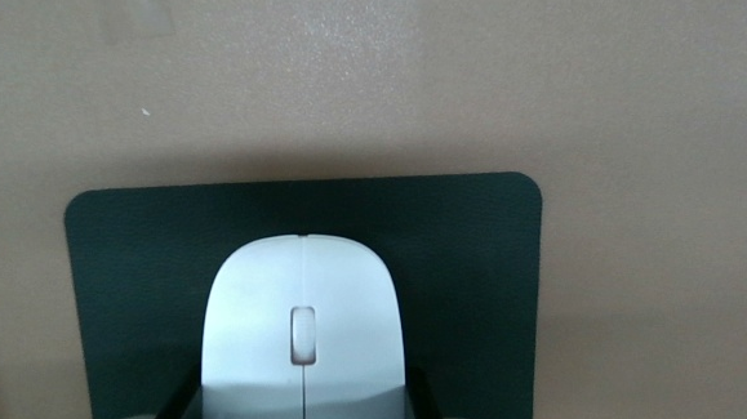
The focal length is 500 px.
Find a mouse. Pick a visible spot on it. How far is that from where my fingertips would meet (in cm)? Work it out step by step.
Where the fingertips would meet: at (306, 390), depth ≈ 16.4 cm
Mouse: at (303, 364), depth ≈ 13.7 cm
Ahead = object depth - fingertip depth = 13.7 - 16.4 = -2.7 cm
Right of the fingertips ≈ 0.1 cm
Down from the fingertips ≈ -1.8 cm
Total distance = √(ahead² + right² + down²) = √((-2.7)² + 0.1² + (-1.8)²) = 3.2 cm
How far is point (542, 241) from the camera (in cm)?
17.7
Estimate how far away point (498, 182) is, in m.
0.17
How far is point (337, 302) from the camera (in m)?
0.14
